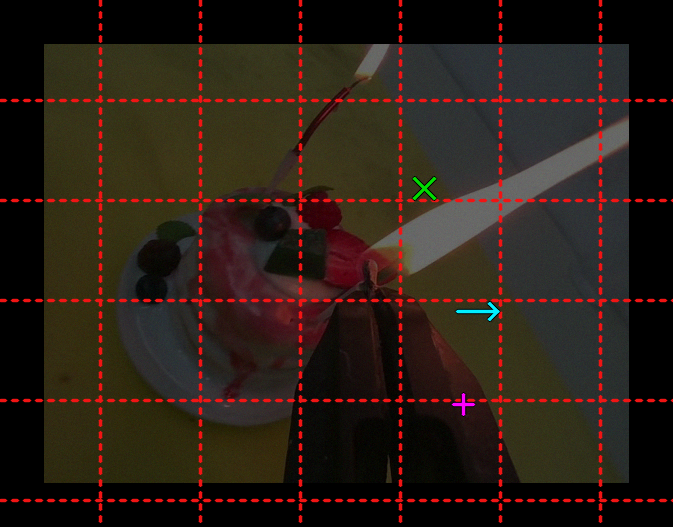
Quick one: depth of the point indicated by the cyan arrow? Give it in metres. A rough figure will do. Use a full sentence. The point indicated by the cyan arrow sits 0.36 m from the camera.
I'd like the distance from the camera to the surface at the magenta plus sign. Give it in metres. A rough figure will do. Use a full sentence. Measured from the camera, the surface at the magenta plus sign is 0.06 m away.
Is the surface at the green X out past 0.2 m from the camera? yes
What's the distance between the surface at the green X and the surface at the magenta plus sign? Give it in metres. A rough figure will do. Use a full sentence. In the real scene, the surface at the green X and the surface at the magenta plus sign are separated by 0.36 m, point to point.
